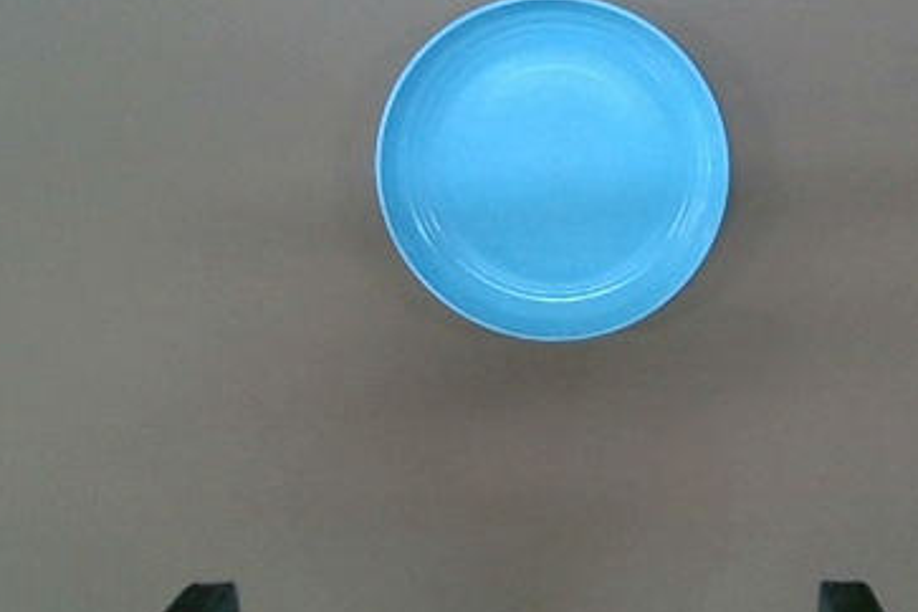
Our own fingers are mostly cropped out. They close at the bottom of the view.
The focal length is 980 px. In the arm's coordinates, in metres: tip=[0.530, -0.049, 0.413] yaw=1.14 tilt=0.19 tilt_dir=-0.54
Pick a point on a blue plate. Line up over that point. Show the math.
Blue plate: at (550, 132)
Going straight down, the gripper lands at: (591, 143)
Offset right in the picture ~ -0.024 m
Offset up in the picture ~ 0.006 m
Picture right, in the arm's axes = (cos(yaw), sin(yaw)) = (cos(1.14), sin(1.14)) = (0.418, 0.909)
Picture up, in the arm's axes = (-sin(yaw), cos(yaw)) = (-0.909, 0.418)
Move = offset right * picture right + offset up * picture up = -0.024 * (0.418, 0.909) + 0.006 * (-0.909, 0.418) = (-0.015, -0.019) m
New position = tip + move = (0.530, -0.049) + (-0.015, -0.019) = (0.515, -0.068) m
Length of the move = sqrt((-0.015)**2 + (-0.019)**2) = 0.024 m
Already lined up (within 0.02 m)? 0.024 >= 0.02, so no
